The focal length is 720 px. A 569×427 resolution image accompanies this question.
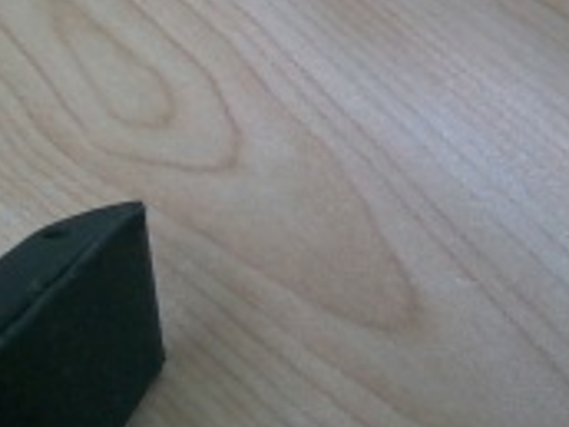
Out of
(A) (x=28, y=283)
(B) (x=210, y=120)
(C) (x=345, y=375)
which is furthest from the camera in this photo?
(B) (x=210, y=120)

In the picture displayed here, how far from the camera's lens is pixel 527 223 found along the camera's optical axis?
10.0 cm

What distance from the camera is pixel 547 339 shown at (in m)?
0.09

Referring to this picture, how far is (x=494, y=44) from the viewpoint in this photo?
11.3 centimetres

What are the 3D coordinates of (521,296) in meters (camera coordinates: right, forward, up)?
(0.032, 0.096, -0.012)

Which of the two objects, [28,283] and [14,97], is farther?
[14,97]

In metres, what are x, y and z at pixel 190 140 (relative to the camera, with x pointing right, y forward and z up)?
(-0.014, 0.116, 0.011)

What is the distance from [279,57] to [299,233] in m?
0.03

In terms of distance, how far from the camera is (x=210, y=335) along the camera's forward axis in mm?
102

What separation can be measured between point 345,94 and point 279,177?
0.057ft

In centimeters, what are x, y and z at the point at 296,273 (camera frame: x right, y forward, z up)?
(0.2, 10.4, -0.8)

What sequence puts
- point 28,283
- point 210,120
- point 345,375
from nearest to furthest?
point 28,283 → point 345,375 → point 210,120

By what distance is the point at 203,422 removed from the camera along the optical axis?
98 millimetres

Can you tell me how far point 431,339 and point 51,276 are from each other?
1.92 inches

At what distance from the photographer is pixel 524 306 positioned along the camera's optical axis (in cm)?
9.5

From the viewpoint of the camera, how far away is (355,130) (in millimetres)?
111

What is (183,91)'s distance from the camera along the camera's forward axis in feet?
0.39

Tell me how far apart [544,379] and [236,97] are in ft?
0.21

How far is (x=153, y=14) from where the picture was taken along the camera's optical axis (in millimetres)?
128

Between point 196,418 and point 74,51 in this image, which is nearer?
point 196,418

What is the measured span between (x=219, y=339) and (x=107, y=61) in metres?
0.05

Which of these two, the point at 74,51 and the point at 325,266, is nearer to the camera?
the point at 325,266
